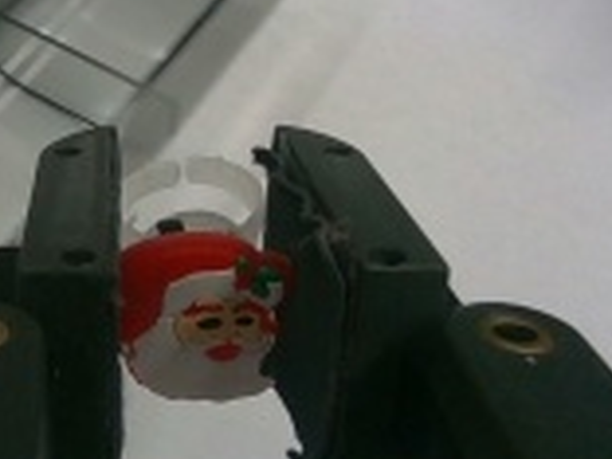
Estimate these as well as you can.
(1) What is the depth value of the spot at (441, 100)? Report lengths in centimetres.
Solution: ~23.9 cm.
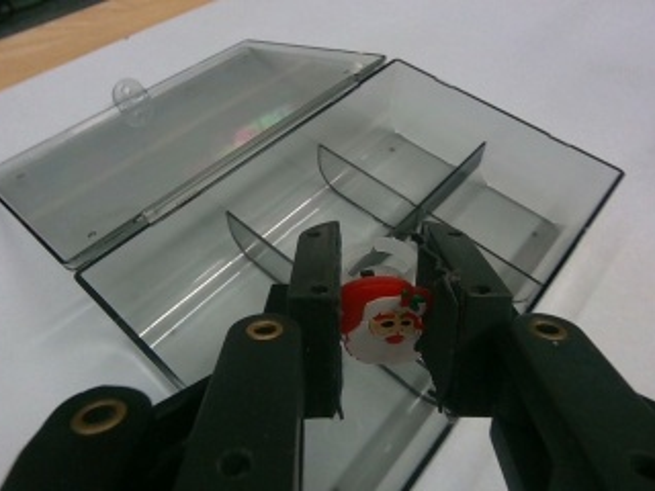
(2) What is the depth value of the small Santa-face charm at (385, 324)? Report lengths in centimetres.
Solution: ~8.4 cm.
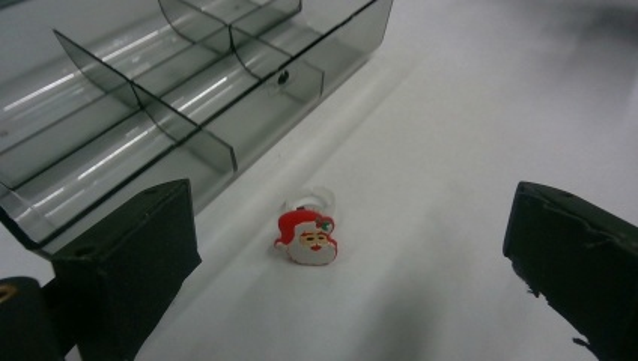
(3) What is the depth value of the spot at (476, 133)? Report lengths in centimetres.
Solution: ~17.3 cm.
